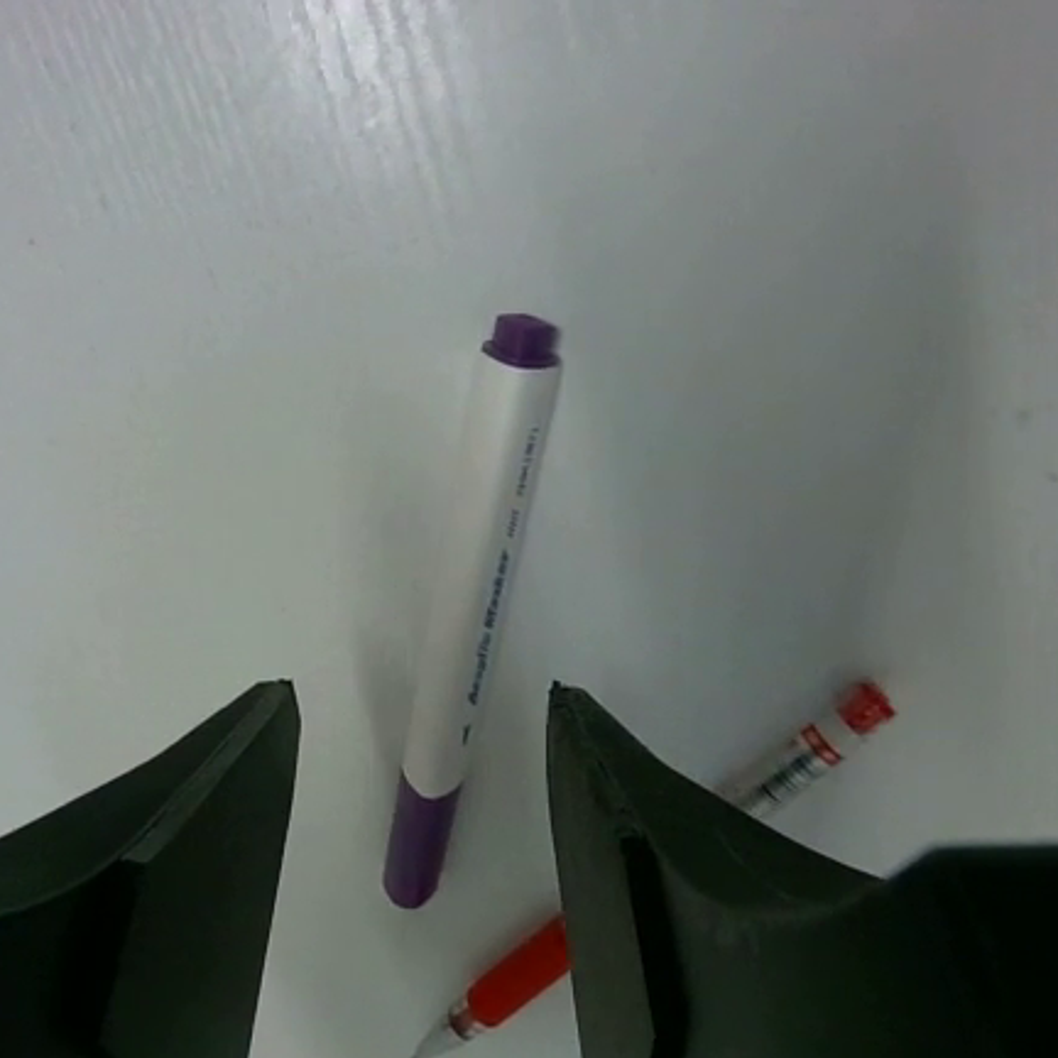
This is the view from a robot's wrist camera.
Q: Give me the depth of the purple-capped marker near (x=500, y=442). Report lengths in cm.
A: around 16.6 centimeters
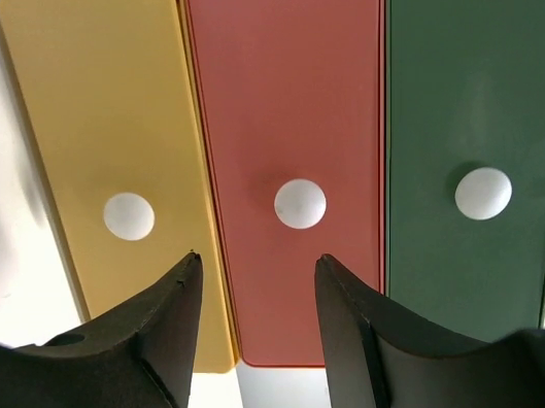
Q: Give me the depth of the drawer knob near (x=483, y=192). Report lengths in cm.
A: around 16.0 centimeters
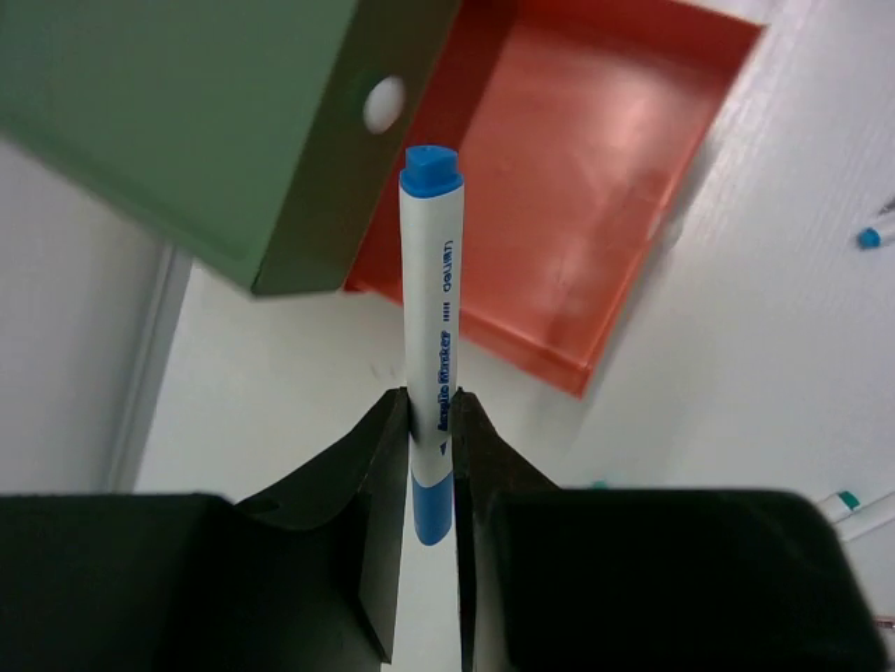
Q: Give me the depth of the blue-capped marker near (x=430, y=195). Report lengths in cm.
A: around 10.1 centimeters
